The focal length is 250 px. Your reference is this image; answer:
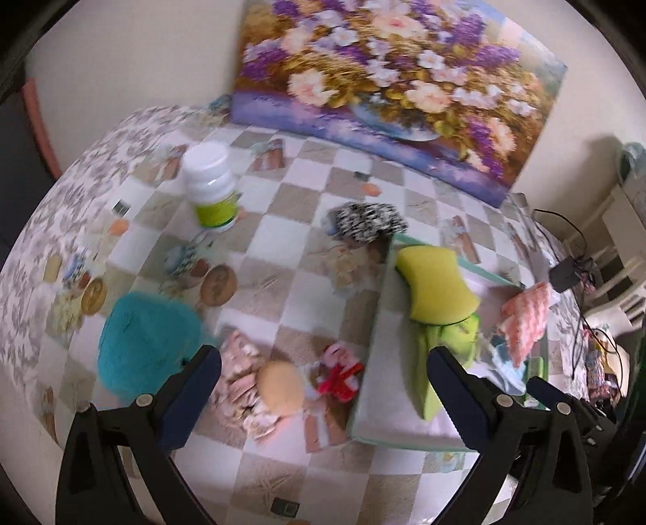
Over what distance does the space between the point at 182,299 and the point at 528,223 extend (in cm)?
67.8

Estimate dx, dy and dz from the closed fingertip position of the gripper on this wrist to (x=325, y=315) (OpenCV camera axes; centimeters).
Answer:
(0.4, 0.5, 12.6)

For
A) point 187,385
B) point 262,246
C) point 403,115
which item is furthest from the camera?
point 403,115

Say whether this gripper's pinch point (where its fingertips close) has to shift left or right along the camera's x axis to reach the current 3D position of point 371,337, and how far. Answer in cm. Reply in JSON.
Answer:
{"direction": "right", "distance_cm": 4.8}

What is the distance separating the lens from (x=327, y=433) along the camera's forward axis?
0.656 feet

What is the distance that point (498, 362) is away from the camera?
0.233 meters

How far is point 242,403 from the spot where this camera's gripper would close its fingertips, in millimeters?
108

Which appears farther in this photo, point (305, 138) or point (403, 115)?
point (305, 138)

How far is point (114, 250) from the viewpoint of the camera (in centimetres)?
24.0

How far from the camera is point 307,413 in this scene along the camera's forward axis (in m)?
0.207

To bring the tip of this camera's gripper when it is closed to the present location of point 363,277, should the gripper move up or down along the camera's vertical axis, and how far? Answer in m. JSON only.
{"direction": "up", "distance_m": 0.035}

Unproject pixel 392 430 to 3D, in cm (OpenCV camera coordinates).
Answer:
(7.0, 15.3, 20.6)

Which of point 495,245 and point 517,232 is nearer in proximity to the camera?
point 495,245

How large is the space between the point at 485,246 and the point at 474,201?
12.1 centimetres

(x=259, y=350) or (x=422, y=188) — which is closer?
(x=259, y=350)

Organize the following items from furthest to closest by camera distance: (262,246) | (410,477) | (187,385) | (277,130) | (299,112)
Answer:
(277,130) > (299,112) > (262,246) > (410,477) > (187,385)

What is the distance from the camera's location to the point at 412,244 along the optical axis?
0.951 ft

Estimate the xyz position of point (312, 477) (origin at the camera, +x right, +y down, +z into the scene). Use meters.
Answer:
(-0.009, 0.187, 0.175)

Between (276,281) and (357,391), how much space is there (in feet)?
0.464

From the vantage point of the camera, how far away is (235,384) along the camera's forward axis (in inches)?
7.24

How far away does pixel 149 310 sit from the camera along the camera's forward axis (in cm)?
14.1

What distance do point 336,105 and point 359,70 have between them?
8.0 centimetres

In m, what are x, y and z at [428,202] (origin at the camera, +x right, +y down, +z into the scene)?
(0.178, -0.125, 0.371)

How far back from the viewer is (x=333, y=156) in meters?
0.388

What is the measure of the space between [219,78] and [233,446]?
654 millimetres

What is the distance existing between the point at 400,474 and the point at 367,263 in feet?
0.807

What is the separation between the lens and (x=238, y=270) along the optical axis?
26.5 cm
